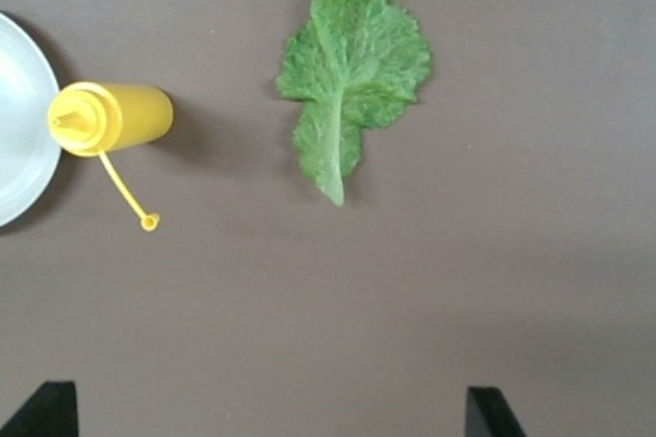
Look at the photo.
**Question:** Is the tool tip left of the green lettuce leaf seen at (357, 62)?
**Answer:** yes

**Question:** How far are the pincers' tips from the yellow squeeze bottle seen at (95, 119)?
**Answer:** About 0.293 metres straight-line.

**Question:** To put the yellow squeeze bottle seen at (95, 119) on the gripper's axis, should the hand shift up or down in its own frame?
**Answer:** Move up.

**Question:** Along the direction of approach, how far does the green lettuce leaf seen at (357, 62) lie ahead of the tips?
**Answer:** Estimated 0.383 metres.

